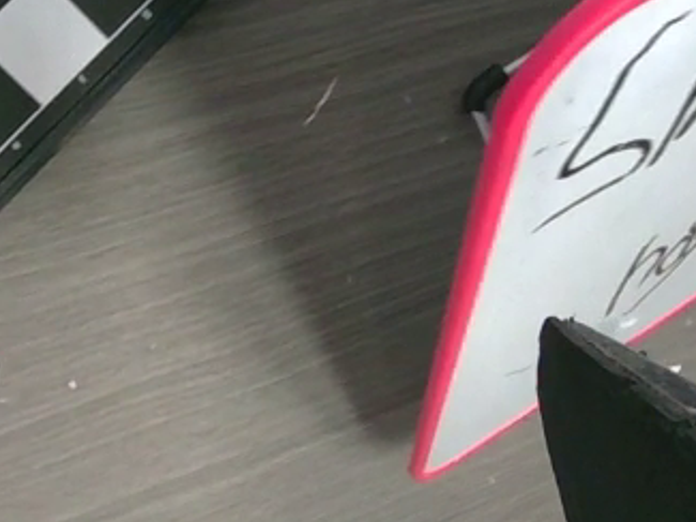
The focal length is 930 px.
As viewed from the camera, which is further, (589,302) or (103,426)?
(103,426)

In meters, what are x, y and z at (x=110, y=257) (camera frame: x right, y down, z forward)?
(-0.099, -0.001, 0.378)

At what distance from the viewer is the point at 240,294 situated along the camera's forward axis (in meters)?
0.402

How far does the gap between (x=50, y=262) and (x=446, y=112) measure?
190mm

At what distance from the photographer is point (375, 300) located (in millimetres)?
428

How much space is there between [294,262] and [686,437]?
317 mm

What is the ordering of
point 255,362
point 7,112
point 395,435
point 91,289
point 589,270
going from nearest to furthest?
point 589,270
point 7,112
point 91,289
point 255,362
point 395,435

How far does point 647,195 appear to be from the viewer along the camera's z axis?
0.904 feet

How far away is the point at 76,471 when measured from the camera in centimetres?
38.4

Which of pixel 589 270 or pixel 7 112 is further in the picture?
pixel 7 112

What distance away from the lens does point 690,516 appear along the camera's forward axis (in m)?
0.099

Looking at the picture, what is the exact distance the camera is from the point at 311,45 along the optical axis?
40.0 centimetres

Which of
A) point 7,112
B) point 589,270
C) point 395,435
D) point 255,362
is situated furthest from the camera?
point 395,435

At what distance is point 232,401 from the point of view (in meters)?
0.407

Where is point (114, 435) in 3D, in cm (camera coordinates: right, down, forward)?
(-9.9, 7.4, 38.8)

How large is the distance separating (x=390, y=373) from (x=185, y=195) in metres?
0.128

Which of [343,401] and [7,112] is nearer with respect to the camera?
[7,112]

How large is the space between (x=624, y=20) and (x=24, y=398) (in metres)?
0.289

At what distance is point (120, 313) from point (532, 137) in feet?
0.785

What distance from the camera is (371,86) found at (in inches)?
16.28

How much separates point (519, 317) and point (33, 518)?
0.221 meters

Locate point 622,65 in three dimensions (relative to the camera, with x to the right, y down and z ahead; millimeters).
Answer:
(54, -39, 188)

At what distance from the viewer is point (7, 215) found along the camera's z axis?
35.9 centimetres
